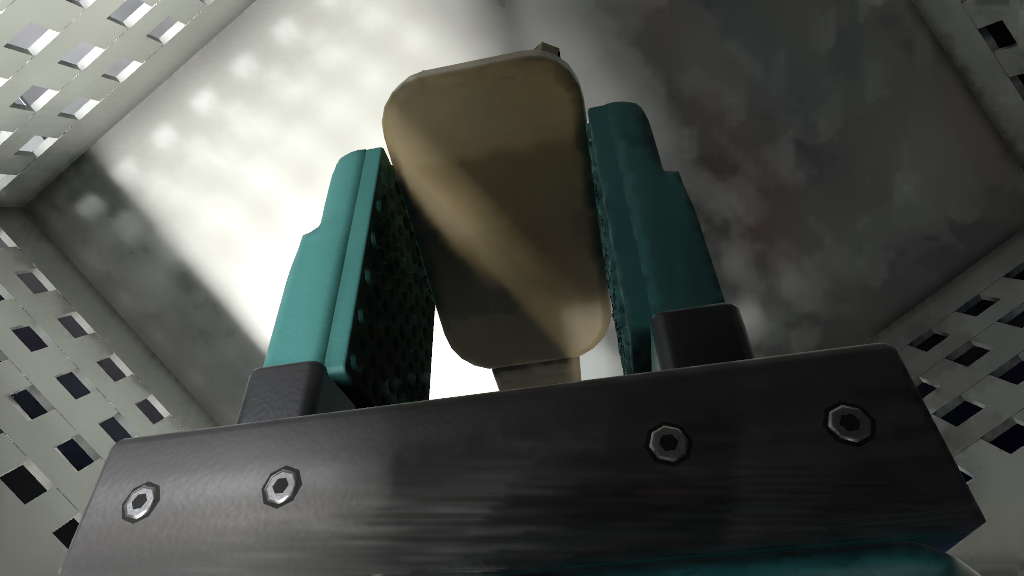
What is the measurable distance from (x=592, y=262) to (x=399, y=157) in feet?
0.150

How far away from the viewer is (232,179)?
0.713ft

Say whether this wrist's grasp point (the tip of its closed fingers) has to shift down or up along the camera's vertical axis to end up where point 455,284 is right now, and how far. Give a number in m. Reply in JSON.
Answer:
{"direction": "down", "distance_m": 0.019}

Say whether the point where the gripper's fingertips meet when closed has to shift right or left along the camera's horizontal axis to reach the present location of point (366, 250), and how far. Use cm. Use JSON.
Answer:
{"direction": "left", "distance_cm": 2.3}

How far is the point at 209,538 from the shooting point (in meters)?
0.065

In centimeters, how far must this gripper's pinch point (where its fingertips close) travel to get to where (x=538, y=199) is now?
1.2

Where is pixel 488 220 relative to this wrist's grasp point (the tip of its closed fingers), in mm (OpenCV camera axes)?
(-3, 6, -6)

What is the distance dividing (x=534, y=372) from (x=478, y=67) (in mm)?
71

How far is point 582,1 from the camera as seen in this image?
0.208 m

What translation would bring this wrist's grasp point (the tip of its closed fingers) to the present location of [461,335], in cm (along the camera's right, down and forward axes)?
(-1.0, 3.1, 0.9)

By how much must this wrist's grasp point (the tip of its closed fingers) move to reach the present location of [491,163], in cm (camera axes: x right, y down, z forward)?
(-0.2, -0.5, -1.2)

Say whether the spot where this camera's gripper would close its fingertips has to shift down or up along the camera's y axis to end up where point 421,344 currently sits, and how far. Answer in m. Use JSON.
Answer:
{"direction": "down", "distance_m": 0.031}

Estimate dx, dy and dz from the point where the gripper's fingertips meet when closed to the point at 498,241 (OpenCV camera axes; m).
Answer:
(-0.001, 0.010, -0.004)

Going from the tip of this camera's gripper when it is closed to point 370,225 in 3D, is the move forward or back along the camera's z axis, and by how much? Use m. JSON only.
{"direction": "back", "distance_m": 0.025}

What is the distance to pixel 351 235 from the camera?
4.05 inches

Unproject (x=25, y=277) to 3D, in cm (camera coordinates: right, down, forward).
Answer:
(-29.2, -0.6, 35.7)

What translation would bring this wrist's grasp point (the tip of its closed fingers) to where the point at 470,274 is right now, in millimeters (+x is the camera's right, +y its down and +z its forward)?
(-7, 17, 1)

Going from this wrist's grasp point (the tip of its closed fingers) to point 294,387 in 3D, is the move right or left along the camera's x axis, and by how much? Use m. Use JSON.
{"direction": "left", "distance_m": 0.028}

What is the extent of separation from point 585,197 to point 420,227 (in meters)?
0.035

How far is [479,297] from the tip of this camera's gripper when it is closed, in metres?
0.023
